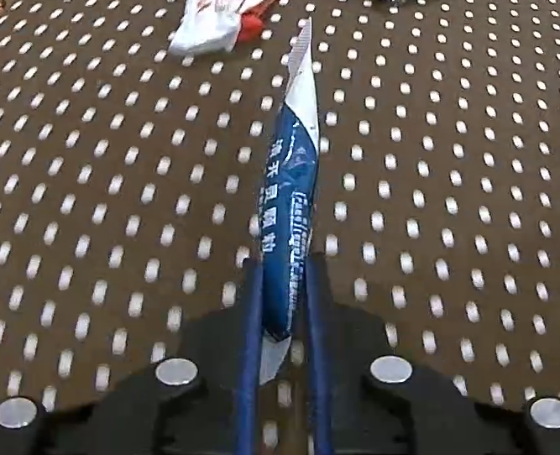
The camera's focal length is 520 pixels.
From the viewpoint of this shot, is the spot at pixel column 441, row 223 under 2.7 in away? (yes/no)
no
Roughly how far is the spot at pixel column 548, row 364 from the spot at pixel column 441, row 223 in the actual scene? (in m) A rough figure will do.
Best guess: 0.06 m.
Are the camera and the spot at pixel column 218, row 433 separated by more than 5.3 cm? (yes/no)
yes
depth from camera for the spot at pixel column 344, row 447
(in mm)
Depth: 74 mm.
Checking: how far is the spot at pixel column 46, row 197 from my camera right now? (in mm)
159 mm.
